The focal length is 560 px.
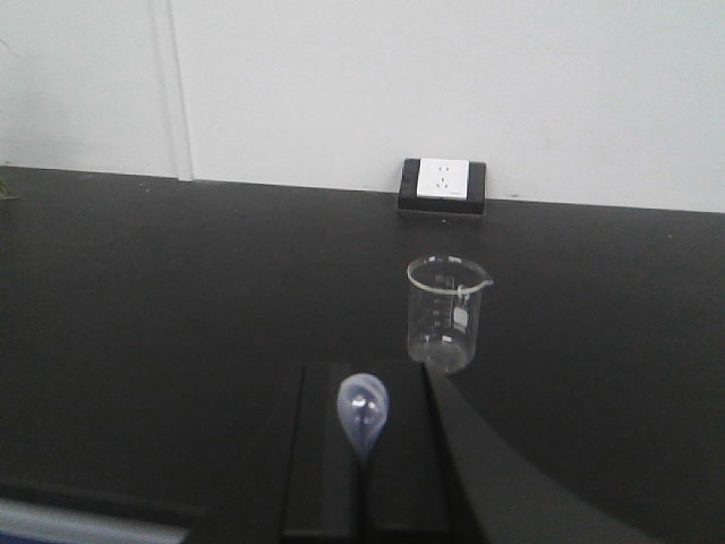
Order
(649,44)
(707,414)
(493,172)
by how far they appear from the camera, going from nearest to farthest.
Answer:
(707,414) < (649,44) < (493,172)

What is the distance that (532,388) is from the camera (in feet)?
1.760

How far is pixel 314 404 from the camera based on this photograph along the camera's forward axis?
0.338ft

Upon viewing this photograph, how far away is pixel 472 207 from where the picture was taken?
953 millimetres

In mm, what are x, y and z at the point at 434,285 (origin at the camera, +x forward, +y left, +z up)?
(584, -77, -32)

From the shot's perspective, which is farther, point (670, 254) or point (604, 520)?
point (670, 254)

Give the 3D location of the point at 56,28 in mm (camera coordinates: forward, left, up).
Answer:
(1040, 561, 416)

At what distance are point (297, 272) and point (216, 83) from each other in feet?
1.542

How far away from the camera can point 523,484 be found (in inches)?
3.07

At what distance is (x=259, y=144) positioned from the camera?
3.504 ft

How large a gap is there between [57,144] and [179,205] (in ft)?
1.186

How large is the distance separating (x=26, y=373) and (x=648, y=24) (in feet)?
3.159

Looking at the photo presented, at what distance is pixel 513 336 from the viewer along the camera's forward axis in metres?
0.617

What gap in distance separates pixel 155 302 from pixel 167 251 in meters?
0.147

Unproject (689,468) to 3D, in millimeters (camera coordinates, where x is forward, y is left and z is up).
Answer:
(444, -259, -169)

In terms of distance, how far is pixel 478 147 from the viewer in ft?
3.277

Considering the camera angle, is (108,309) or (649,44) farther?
(649,44)

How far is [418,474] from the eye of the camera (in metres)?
0.088

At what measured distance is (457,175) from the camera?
3.219ft

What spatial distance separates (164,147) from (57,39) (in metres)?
0.267

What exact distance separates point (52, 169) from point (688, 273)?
1170mm

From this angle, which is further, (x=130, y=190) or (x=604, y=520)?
(x=130, y=190)

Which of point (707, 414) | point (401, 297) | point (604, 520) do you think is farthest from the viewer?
point (401, 297)
